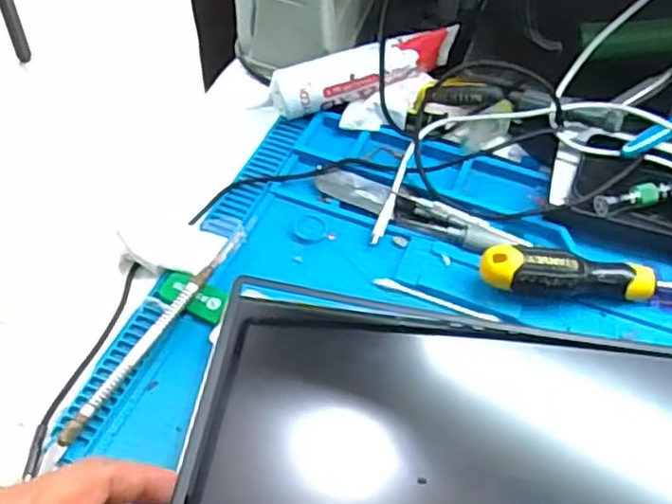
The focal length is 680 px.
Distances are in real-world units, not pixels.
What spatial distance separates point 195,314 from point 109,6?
1770 millimetres

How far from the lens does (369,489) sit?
111.7 cm

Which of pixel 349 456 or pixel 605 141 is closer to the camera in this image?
pixel 605 141

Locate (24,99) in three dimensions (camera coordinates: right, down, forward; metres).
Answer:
(-0.829, -0.404, 1.814)

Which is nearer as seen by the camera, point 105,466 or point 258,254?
point 105,466

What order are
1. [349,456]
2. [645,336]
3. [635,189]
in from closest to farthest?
[645,336] < [635,189] < [349,456]

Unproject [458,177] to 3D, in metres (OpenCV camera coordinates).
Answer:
(0.090, -0.055, 0.502)

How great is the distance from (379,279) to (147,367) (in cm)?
15.2

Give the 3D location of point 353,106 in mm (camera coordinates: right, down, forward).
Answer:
(13, -114, 533)

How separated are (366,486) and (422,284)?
778mm

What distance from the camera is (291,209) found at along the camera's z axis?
47.5cm

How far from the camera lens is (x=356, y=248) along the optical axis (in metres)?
0.458

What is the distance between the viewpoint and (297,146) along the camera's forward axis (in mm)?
515

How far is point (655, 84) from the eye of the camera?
0.514 m

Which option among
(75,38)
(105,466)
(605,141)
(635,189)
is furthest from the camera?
(75,38)

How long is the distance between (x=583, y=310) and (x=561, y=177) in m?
0.112

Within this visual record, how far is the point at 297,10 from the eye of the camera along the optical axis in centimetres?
53.0

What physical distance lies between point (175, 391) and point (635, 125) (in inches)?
14.35

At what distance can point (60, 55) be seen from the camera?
191.9 centimetres

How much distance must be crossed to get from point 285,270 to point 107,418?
0.459 feet

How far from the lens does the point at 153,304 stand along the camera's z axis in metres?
0.418

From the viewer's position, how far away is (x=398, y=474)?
111.3 cm

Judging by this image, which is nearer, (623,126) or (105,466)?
(105,466)
